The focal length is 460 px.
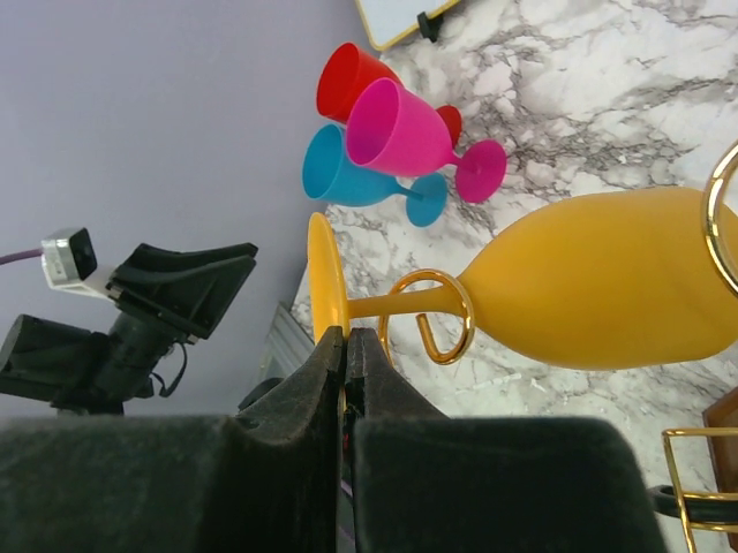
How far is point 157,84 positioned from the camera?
622 millimetres

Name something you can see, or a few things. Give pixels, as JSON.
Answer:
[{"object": "yellow wine glass", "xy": [588, 278]}]

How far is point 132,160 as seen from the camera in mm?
644

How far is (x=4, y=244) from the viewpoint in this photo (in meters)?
0.601

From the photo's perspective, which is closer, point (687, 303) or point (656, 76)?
point (687, 303)

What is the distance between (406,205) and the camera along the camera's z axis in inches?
24.45

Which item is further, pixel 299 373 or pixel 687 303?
pixel 687 303

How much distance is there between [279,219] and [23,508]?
79.3cm

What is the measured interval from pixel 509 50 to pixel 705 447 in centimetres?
44.2

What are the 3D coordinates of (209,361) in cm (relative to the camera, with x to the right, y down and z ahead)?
(-30.2, 15.4, 84.6)

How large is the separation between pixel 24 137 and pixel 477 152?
0.567 metres

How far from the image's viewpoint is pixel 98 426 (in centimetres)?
3.4

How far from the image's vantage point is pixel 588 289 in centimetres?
14.8

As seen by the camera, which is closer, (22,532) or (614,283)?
(22,532)

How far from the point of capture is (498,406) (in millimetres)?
468

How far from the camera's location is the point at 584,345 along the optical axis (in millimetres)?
154

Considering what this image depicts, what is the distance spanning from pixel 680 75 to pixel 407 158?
0.237 meters

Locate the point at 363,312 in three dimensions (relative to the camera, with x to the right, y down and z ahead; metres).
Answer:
(-0.003, 0.013, 0.167)
